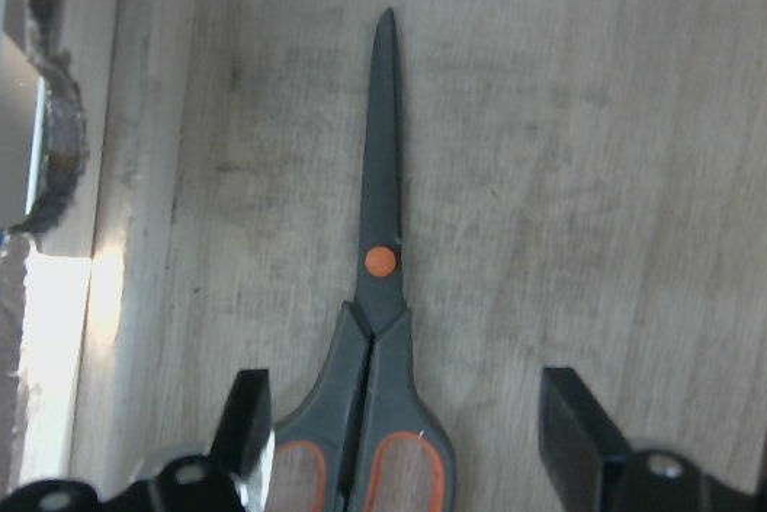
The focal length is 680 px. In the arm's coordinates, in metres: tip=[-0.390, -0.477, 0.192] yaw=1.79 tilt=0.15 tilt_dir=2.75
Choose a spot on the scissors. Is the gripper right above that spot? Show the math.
Scissors: at (362, 408)
Going straight down, the gripper lands at: (383, 333)
Error right in the picture ≈ -0.007 m
Error up in the picture ≈ -0.024 m
Picture right, in the arm's axes = (cos(yaw), sin(yaw)) = (cos(1.79), sin(1.79)) = (-0.217, 0.976)
Picture up, in the arm's axes = (-sin(yaw), cos(yaw)) = (-0.976, -0.217)
Move = error right * picture right + error up * picture up = -0.007 * (-0.217, 0.976) + (-0.024) * (-0.976, -0.217) = (0.025, -0.002) m
Goal = tip + move = (-0.390, -0.477) + (0.025, -0.002) = (-0.365, -0.479) m
Length of the move = sqrt(0.025^2 + (-0.002)^2) = 0.025 m
Lined up (within 0.02 m)? 0.025 >= 0.02, so no
